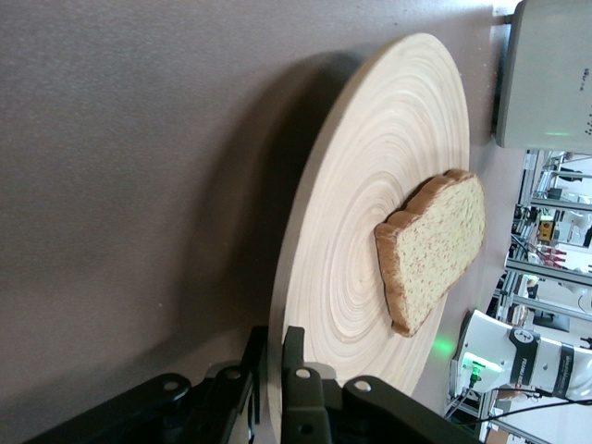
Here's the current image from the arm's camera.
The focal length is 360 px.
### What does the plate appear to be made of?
Light-coloured wood

### closer one? pixel column 48, row 265 / the toast seen at column 434, row 246
The nearer one is pixel column 48, row 265.

### From where this photo was taken, how far away is pixel column 405, row 251?
Roughly 27.4 cm from the viewpoint.

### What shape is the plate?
The plate is round.

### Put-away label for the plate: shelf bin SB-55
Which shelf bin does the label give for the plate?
The label gives shelf bin SB-55.

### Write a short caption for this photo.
A robot gripper holds the edge of a round plate with a slice of bread on it.

### How far into the scene is pixel column 30, row 166, counting from the camera?
Pixel column 30, row 166 sits about 10.1 cm away.

